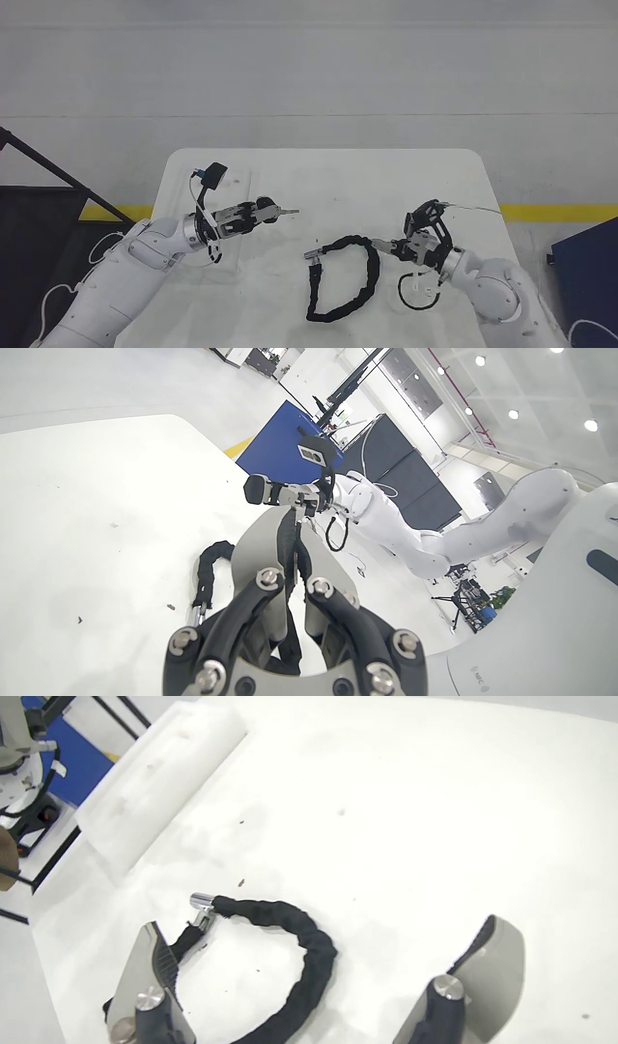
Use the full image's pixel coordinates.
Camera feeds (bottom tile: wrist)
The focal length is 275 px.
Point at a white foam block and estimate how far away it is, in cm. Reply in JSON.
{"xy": [163, 778], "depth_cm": 40.6}
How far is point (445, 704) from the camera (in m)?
0.297
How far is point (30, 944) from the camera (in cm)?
184.4
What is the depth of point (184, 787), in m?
0.416
